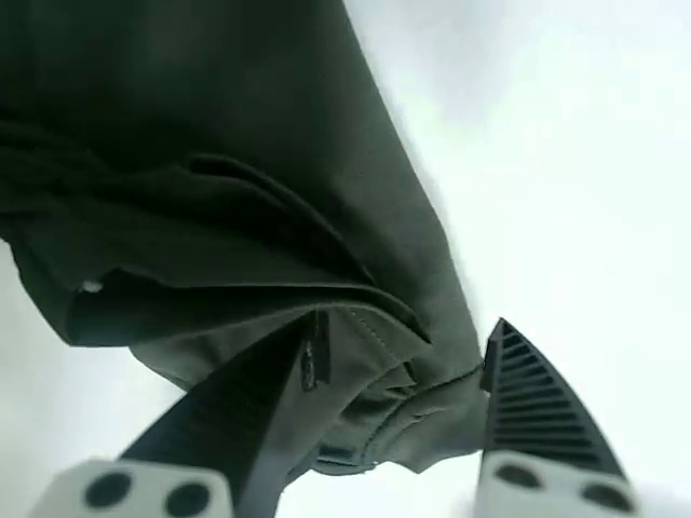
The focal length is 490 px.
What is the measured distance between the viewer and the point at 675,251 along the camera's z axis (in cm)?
17.3

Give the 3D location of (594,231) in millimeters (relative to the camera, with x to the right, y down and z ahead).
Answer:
(83, -10, 169)

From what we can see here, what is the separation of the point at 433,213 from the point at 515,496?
0.10m

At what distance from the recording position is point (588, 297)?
0.18 meters

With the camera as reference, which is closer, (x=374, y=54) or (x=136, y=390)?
(x=374, y=54)

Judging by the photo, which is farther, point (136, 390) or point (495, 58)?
point (136, 390)

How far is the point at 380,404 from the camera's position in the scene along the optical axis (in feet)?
0.62

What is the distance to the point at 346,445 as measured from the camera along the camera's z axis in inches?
7.69

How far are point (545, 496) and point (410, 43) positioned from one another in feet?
0.41

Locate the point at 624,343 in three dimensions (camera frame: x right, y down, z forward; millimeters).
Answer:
(103, 32, 187)

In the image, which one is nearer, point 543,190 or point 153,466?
point 153,466

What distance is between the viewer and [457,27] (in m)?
0.14

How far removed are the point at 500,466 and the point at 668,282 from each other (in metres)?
0.14

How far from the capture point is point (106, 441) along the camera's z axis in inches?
7.89

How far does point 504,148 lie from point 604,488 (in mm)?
110

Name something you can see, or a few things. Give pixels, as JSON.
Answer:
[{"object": "shirt", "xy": [217, 216]}]

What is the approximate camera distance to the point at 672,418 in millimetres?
201

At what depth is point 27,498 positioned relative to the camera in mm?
212
